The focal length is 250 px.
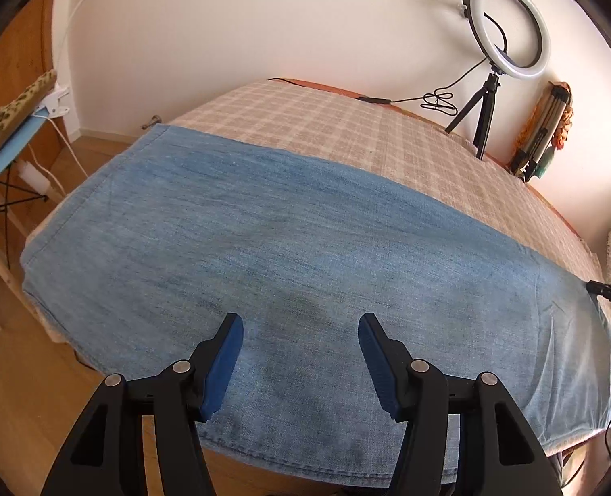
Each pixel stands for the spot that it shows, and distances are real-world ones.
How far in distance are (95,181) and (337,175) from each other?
24.2 centimetres

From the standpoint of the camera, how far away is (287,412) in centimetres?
9.9

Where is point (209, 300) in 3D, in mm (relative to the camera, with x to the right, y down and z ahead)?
(-53, 29, 128)

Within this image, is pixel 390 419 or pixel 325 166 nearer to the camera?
pixel 390 419

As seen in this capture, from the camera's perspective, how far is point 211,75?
0.559 m

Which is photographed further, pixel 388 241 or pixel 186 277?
pixel 388 241

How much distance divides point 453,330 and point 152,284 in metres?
0.192

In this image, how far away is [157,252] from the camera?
14.3 centimetres

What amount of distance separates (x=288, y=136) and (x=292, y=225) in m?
0.155

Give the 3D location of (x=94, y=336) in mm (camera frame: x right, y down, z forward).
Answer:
(-125, 52, 101)

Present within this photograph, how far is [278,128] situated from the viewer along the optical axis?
0.927 feet

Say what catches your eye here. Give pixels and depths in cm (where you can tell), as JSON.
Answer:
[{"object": "beige plaid blanket", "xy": [346, 123], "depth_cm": 32.7}, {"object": "black tripod", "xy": [491, 87]}, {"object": "scarf", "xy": [544, 135]}]

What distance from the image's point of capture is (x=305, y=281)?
0.473ft

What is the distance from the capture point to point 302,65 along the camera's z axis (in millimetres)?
490

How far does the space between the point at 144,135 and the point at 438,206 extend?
1.110 ft

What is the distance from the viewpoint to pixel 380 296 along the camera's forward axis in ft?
0.476

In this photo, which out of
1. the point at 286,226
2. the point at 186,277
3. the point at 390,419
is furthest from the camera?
the point at 286,226

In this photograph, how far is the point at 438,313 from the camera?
143mm
